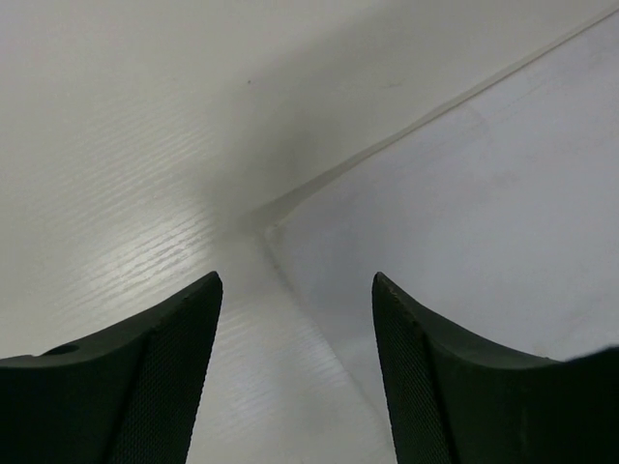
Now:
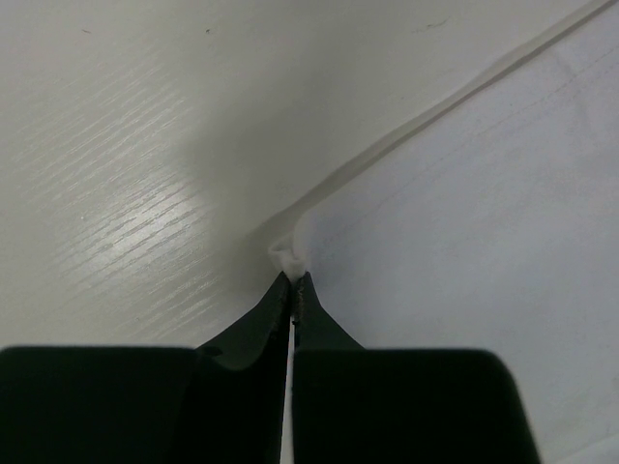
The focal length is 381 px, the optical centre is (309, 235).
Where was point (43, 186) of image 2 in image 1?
[133, 171]
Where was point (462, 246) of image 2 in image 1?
[413, 232]
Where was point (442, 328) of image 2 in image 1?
hidden
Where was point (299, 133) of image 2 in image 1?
[302, 147]
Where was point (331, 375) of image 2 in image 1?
on the gripper
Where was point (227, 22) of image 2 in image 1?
[261, 77]
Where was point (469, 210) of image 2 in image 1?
[417, 205]
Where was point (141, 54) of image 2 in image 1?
[206, 93]
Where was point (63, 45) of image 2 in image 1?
[160, 86]
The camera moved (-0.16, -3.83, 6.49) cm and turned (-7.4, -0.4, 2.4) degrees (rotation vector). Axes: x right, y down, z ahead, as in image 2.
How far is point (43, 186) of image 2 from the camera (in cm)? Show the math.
Same point in image 1: (133, 171)
Lens distortion: small
Without the rotation = (133, 171) rotated by (7.4, 0.4, -2.4) degrees = (127, 127)
Parallax in x = 127 − 43 = 84 px
Pixels from centre = 127 − 309 = -182 px
Depth = (focal length × move right − pixels from centre × move ahead) / parallax = (381 × (-0.16) − (-182) × 6.49) / 84 = (-60.96 − (-1181.18)) / 84 = 1120.22 / 84 = 13.3 cm
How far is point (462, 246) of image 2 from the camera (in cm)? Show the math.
Same point in image 1: (413, 232)
Lens distortion: small
Without the rotation = (413, 232) rotated by (7.4, 0.4, -2.4) degrees = (416, 178)
Parallax in y = 178 − 246 = -68 px
Pixels from centre = 178 − 235 = -57 px
Depth = (focal length × move down − pixels from centre × move ahead) / parallax = (381 × (-3.83) − (-57) × 6.49) / (-68) = (-1459.23 − (-369.93)) / (-68) = -1089.3 / (-68) = 16.0 cm
